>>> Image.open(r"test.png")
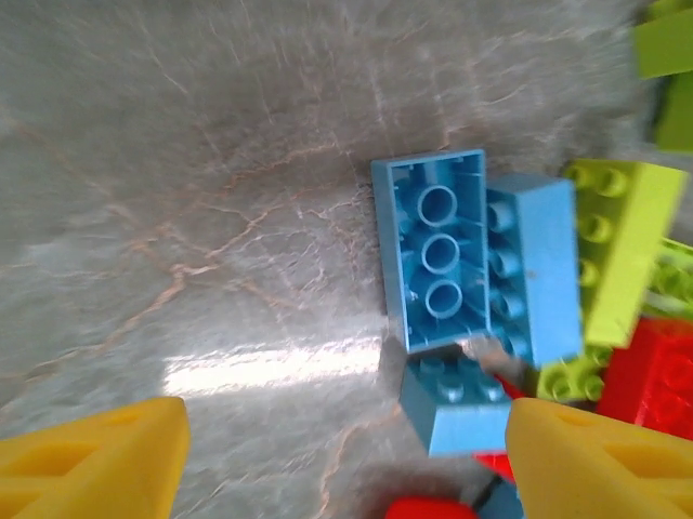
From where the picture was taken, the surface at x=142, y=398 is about 6.1in away.
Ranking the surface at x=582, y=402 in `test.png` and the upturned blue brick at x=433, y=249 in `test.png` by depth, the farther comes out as the surface at x=582, y=402 in `test.png`.
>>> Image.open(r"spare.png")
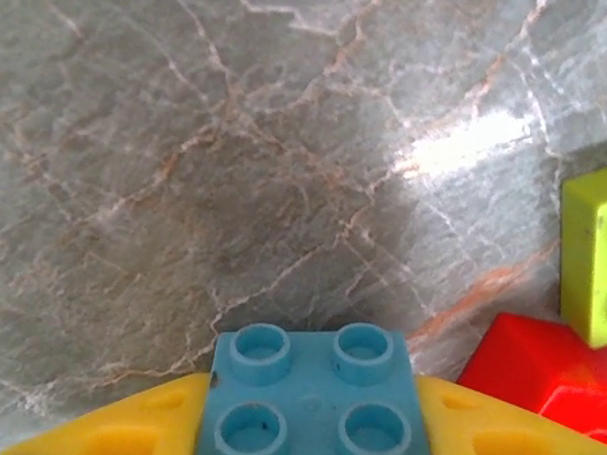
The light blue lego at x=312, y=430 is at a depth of 3.0in.
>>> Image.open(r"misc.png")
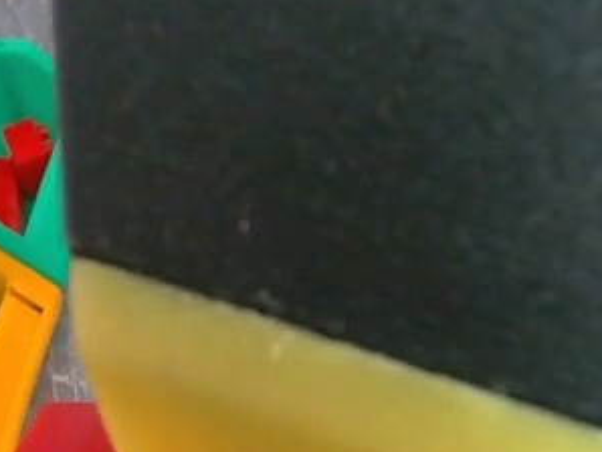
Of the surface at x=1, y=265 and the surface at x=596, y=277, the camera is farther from the surface at x=1, y=265.
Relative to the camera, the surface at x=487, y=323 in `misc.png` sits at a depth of 1.4in.
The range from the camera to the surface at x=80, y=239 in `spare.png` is 3.1in.
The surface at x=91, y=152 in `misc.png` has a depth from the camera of 1.4in.
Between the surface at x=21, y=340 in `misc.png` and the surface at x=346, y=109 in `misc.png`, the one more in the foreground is the surface at x=346, y=109 in `misc.png`.
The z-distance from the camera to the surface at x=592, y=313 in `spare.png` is 3.7in.
